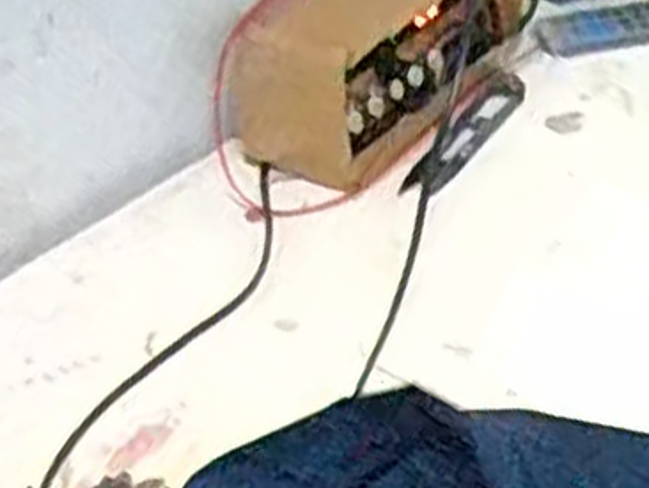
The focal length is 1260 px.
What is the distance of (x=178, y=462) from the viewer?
1.743 feet

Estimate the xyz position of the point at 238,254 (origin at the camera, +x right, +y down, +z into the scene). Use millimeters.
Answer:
(-42, 6, 628)

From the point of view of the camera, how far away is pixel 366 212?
0.644m

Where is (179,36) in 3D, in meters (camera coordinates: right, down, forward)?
(-0.075, -0.108, 0.688)

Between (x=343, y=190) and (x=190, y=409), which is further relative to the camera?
(x=343, y=190)

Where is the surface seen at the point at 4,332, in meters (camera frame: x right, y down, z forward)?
(-0.151, 0.043, 0.609)

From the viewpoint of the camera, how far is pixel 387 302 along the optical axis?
58.9cm

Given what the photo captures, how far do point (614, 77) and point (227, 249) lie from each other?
0.250 meters

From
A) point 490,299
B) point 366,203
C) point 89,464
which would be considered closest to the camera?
point 89,464

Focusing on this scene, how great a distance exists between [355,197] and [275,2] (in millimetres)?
106

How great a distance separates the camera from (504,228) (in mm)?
625

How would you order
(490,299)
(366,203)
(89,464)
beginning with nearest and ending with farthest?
(89,464), (490,299), (366,203)

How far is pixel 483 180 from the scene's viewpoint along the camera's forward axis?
0.665m

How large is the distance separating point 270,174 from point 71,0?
5.10 inches

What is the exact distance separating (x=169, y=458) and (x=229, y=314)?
8.8 centimetres

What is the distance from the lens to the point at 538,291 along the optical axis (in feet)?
1.923

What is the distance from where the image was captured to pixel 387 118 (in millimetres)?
684

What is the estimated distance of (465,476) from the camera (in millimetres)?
445

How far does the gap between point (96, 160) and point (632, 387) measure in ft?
0.999

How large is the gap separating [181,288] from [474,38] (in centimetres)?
23.1

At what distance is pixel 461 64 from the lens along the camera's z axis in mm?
714

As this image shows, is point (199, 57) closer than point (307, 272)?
No

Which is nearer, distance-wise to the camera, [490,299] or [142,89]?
[490,299]
